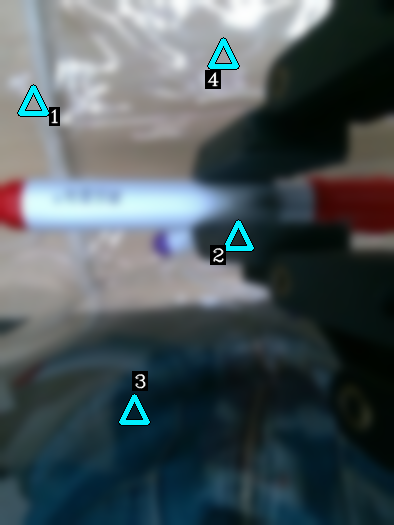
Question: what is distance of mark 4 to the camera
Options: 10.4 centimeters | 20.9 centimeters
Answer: 20.9 centimeters

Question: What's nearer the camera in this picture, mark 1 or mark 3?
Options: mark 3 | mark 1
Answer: mark 1

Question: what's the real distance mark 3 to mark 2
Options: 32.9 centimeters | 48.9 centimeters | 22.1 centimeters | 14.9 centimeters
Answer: 22.1 centimeters

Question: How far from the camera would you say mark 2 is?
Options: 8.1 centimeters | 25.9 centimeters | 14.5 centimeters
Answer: 8.1 centimeters

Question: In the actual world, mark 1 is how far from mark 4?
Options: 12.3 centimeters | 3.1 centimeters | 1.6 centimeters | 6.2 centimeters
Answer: 12.3 centimeters

